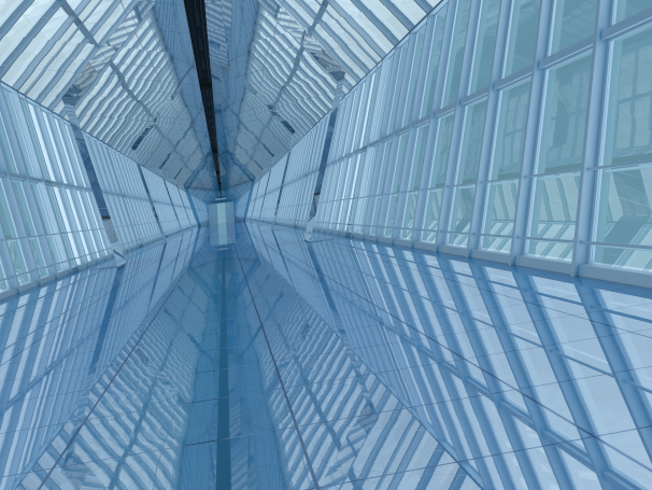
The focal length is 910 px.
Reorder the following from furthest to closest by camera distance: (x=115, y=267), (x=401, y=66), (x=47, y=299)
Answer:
1. (x=401, y=66)
2. (x=115, y=267)
3. (x=47, y=299)

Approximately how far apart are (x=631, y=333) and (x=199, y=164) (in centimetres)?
4874

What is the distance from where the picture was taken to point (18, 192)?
3399 centimetres

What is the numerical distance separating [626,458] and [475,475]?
51cm

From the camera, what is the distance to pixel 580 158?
29002 mm

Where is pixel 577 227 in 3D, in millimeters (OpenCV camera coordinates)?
(2381, -129, 9058)

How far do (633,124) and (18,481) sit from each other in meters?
30.0

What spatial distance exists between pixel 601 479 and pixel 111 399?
340cm

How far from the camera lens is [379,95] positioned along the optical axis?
81.8ft

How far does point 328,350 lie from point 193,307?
4.60 m

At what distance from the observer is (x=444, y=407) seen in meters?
4.52

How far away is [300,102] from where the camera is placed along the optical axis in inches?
1204

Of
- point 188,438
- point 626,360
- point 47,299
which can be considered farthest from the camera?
point 47,299

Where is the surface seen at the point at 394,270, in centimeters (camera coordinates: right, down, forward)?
(87, 30, 1242)

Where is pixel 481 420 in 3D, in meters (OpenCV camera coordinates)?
(0.64, 0.67, 4.20)

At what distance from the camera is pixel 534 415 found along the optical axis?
416 centimetres

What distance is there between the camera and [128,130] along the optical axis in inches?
1331

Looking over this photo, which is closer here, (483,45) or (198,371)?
(198,371)

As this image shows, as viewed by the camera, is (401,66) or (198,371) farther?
(401,66)

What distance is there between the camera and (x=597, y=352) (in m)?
5.27

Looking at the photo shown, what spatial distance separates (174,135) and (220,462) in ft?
100

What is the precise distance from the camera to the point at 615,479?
10.6ft

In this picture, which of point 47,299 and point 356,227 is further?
point 356,227
